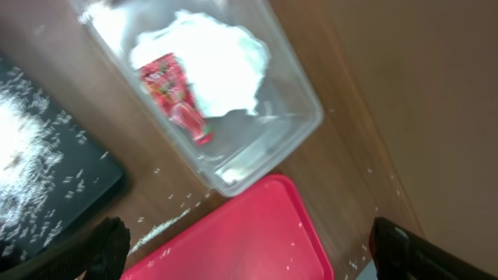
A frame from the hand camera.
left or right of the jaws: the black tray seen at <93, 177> Confirmed: left.
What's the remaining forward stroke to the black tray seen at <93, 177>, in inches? About 8.5 in.
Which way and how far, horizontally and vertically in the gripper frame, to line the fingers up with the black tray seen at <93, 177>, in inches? The gripper should go 8.4 in left and 4.9 in down.
